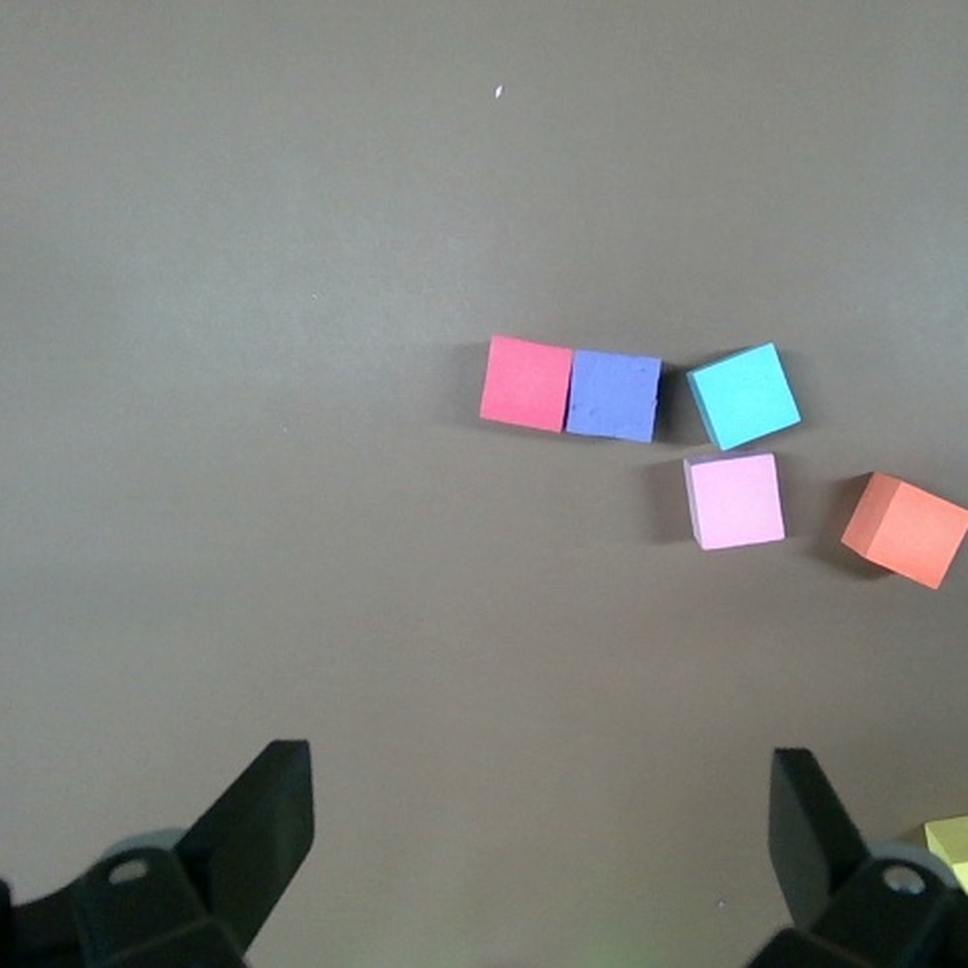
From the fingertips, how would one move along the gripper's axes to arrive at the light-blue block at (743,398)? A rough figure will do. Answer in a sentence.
To bring the fingertips to the light-blue block at (743,398), the gripper must move 12 centimeters to the right, 9 centimeters up and 39 centimeters forward.
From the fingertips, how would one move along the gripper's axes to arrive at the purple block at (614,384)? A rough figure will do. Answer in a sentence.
To bring the fingertips to the purple block at (614,384), the gripper must move 3 centimeters to the right, 10 centimeters up and 40 centimeters forward.
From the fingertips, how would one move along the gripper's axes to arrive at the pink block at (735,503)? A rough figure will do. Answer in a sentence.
To bring the fingertips to the pink block at (735,503), the gripper must move 11 centimeters to the right, 2 centimeters up and 40 centimeters forward.
